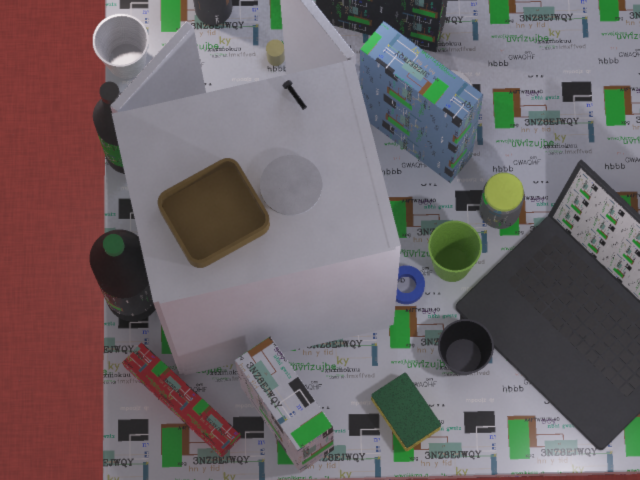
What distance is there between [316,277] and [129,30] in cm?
70.9

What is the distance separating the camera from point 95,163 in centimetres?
432.1

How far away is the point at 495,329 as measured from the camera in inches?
135.20

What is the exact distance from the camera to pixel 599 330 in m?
3.431

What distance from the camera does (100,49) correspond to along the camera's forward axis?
3518 mm

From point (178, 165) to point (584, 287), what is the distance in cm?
77.5

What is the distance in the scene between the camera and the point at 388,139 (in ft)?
11.592

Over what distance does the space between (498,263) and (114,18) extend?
73.6cm

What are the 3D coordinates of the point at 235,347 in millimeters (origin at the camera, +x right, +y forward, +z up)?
(-130, 3330, -166)

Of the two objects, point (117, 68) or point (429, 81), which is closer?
point (429, 81)

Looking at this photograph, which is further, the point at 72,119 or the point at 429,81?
the point at 72,119

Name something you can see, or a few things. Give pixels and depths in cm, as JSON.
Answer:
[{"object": "coaster", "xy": [291, 185], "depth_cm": 301.0}, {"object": "tray", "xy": [213, 212], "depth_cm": 300.2}]

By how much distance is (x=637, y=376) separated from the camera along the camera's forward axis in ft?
11.192

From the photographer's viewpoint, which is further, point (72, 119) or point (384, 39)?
point (72, 119)

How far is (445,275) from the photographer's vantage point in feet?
11.190

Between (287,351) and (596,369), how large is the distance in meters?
0.491

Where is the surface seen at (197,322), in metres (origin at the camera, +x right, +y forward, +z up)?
(-0.177, 3.122, -0.119)

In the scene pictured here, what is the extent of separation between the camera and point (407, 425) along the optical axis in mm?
3369
